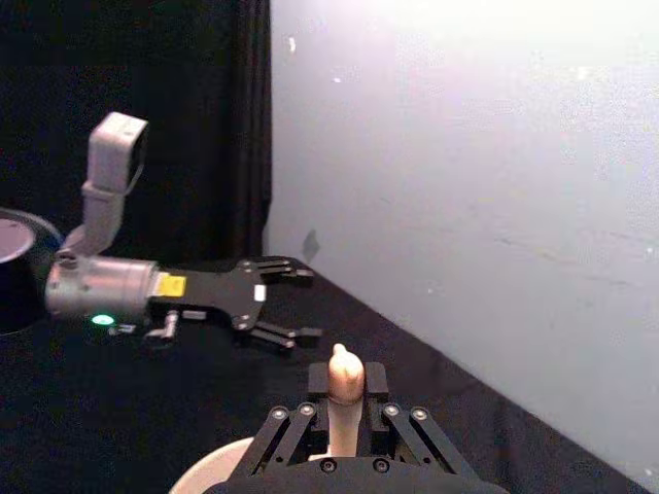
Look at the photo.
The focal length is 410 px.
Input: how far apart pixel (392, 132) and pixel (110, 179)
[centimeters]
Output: 44.9cm
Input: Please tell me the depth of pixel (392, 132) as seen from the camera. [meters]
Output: 0.618m
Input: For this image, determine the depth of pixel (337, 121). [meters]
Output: 0.738m
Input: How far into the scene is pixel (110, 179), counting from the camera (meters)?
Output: 0.264m
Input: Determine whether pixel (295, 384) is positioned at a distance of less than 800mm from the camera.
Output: Yes
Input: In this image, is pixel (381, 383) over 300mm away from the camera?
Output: No
